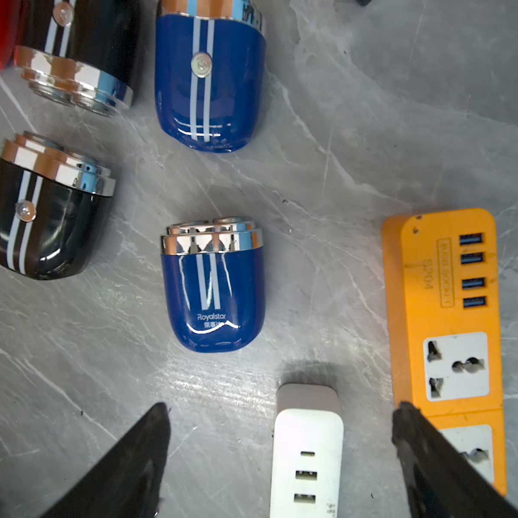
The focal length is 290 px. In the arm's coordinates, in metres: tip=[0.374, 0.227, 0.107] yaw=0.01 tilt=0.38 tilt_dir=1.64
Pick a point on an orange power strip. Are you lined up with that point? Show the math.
Orange power strip: at (439, 249)
Where the gripper would land: (287, 324)
Gap right in the image ≈ 0.079 m
Gap up in the image ≈ 0.048 m
Image right, in the arm's axes = (cos(yaw), sin(yaw)) = (cos(0.01), sin(0.01)) = (1.000, 0.010)
Image up, in the arm's axes = (-sin(yaw), cos(yaw)) = (-0.010, 1.000)
Move = gap right · image right + gap up · image up = 0.079 · (1.000, 0.010) + 0.048 · (-0.010, 1.000) = (0.079, 0.049) m
Goal = tip + move = (0.374, 0.227) + (0.079, 0.049) = (0.453, 0.276) m
Length of the move = √(0.079² + 0.049²) = 0.093 m
Lined up (within 0.02 m)? 0.093 ≥ 0.02, so no
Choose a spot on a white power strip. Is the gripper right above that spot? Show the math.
White power strip: at (310, 423)
Where the gripper would land: (287, 324)
Gap right in the image ≈ 0.014 m
Gap up in the image ≈ -0.046 m
Image right, in the arm's axes = (cos(yaw), sin(yaw)) = (cos(0.01), sin(0.01)) = (1.000, 0.010)
Image up, in the arm's axes = (-sin(yaw), cos(yaw)) = (-0.010, 1.000)
Move = gap right · image right + gap up · image up = 0.014 · (1.000, 0.010) + (-0.046) · (-0.010, 1.000) = (0.014, -0.046) m
Goal = tip + move = (0.374, 0.227) + (0.014, -0.046) = (0.388, 0.181) m
Length of the move = √(0.014² + (-0.046)²) = 0.048 m
Lined up (within 0.02 m)? 0.048 ≥ 0.02, so no
